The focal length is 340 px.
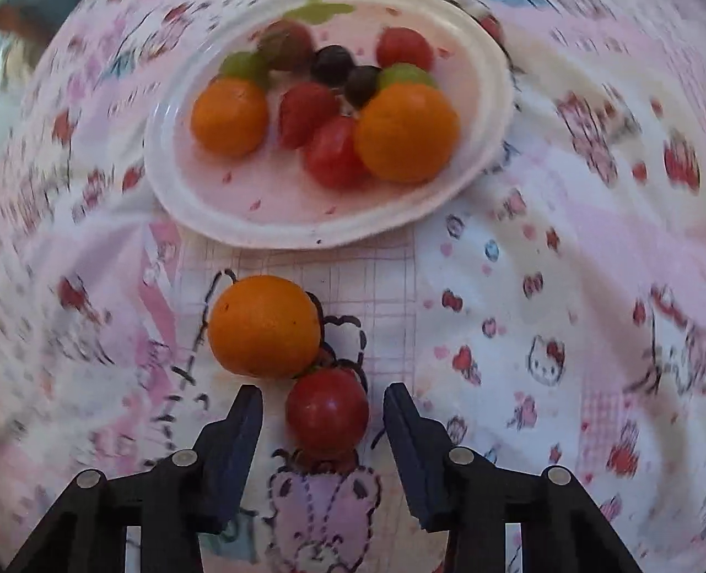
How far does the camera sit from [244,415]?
94 millimetres

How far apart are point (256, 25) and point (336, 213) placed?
163mm

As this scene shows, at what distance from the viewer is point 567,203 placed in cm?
12.0

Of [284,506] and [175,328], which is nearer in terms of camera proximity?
[284,506]

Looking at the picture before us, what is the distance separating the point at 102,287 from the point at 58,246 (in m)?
0.07

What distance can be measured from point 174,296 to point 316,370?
3.36 inches

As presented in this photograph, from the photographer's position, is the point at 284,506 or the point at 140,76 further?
the point at 140,76

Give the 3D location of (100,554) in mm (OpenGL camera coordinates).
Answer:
(-50, -55, -38)

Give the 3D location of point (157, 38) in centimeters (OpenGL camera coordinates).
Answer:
(-15.6, 21.4, -19.3)

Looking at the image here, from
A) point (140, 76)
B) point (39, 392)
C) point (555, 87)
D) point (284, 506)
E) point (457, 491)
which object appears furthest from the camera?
point (140, 76)

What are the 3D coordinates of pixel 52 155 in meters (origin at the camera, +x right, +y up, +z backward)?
(-0.255, 0.121, -0.191)

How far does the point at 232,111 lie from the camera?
0.14m

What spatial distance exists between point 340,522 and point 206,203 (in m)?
0.15

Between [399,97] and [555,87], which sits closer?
[399,97]

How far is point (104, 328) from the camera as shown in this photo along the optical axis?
15.5 cm

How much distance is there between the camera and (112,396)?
0.15m

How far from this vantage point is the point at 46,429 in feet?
0.48

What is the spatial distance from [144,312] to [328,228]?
0.361ft

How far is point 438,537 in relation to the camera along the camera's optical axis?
0.310ft

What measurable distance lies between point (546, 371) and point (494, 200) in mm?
71

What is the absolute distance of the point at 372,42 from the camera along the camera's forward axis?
0.17 m

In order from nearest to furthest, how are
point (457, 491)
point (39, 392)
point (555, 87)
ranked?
point (457, 491) < point (555, 87) < point (39, 392)

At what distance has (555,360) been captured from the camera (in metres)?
0.11
